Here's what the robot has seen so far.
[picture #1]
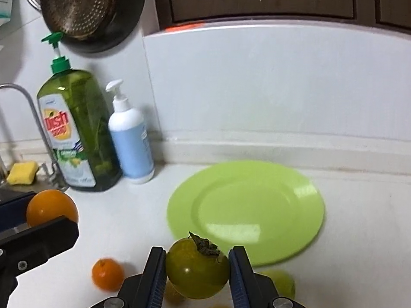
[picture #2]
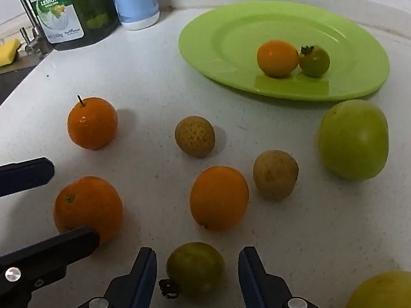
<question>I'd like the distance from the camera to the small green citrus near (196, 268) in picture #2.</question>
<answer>About 11.6 centimeters.</answer>
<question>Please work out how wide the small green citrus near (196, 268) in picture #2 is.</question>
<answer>Something like 2.6 centimeters.</answer>
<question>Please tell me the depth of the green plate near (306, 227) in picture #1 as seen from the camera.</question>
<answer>Somewhere near 31.6 centimeters.</answer>
